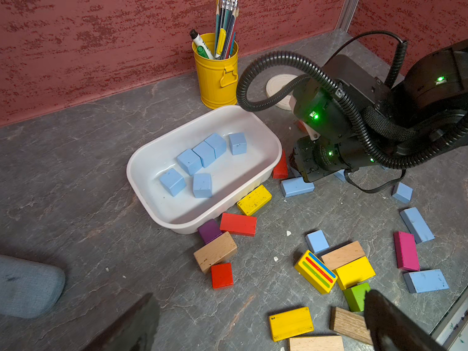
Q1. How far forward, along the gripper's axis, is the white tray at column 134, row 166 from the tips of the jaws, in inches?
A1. That'd be 9.9 in.

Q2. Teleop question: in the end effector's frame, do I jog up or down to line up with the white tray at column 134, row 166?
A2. Move down.

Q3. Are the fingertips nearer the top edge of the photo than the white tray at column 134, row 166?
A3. No.

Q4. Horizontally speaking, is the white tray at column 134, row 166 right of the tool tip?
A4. No

